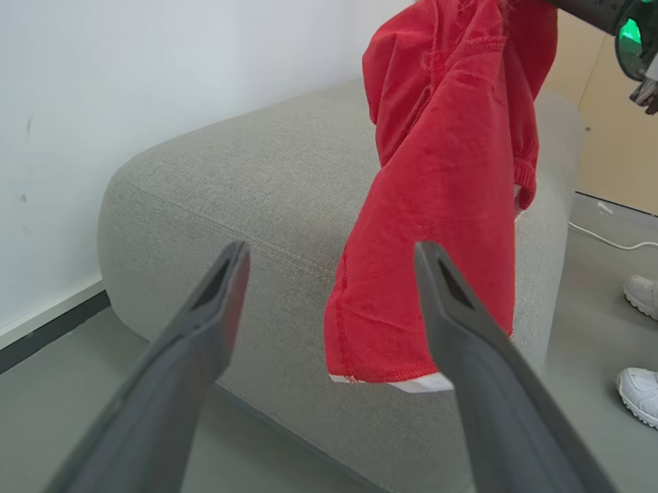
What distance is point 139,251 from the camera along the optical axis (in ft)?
1.638

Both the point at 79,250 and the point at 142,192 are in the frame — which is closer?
the point at 142,192

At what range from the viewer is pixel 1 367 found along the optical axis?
61.2 cm

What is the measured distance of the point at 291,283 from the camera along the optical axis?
16.60 inches

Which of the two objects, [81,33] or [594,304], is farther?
[594,304]

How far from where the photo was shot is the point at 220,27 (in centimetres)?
74.2

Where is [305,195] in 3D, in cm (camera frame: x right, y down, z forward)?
(-2.6, -5.8, 47.6)

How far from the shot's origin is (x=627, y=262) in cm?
115.1

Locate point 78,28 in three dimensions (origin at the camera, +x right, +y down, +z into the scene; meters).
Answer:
(-0.335, -0.293, 0.541)

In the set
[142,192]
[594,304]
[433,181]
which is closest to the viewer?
[433,181]

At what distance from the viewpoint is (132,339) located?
0.694 m

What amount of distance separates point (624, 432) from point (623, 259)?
0.651m

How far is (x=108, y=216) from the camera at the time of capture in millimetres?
521

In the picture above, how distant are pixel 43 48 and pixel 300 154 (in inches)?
14.01

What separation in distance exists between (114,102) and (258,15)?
0.354 m

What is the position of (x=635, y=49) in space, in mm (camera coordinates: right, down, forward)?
(153, -99, 200)

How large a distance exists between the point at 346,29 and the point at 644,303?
1011 millimetres

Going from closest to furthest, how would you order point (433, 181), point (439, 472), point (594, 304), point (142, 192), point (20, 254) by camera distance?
1. point (433, 181)
2. point (439, 472)
3. point (142, 192)
4. point (20, 254)
5. point (594, 304)

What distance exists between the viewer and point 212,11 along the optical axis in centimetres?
71.3

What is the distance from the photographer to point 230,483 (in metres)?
0.537

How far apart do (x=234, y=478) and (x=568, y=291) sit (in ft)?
2.858

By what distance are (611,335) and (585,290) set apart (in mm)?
156

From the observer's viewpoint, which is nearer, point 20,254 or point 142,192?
point 142,192
